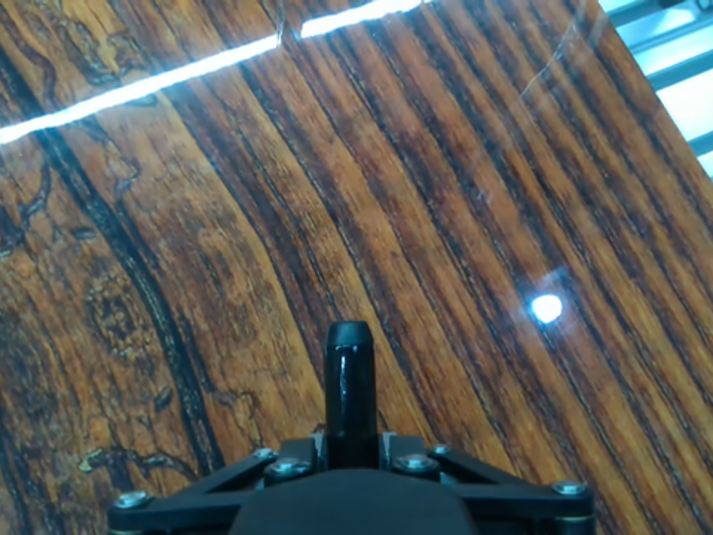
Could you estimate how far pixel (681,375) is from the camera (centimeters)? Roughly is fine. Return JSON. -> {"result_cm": 32}
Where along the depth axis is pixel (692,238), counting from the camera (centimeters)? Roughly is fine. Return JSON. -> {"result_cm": 33}
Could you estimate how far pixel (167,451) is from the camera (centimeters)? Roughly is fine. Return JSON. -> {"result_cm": 30}
